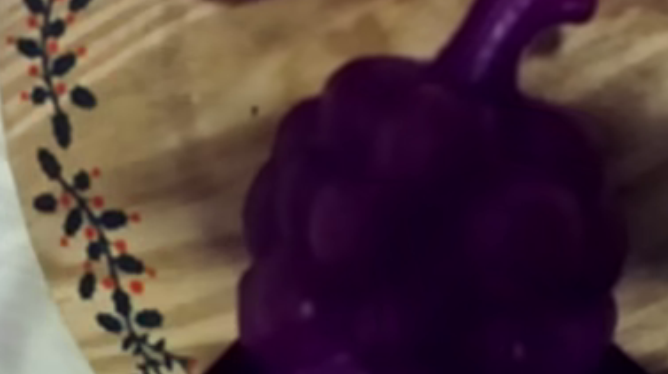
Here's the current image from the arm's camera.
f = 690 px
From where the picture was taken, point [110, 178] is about 6.4 in away.
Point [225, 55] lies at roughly 6.0 in from the camera.
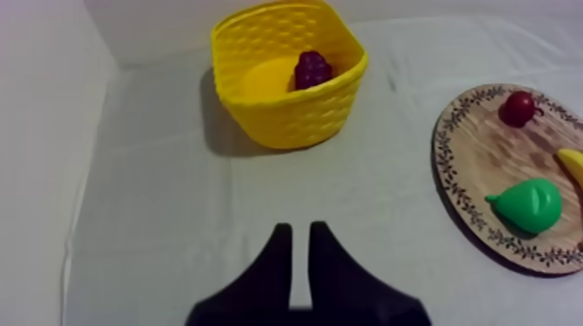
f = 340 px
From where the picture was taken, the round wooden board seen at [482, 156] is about 16.4 in away.
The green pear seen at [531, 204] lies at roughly 12.2 in from the camera.
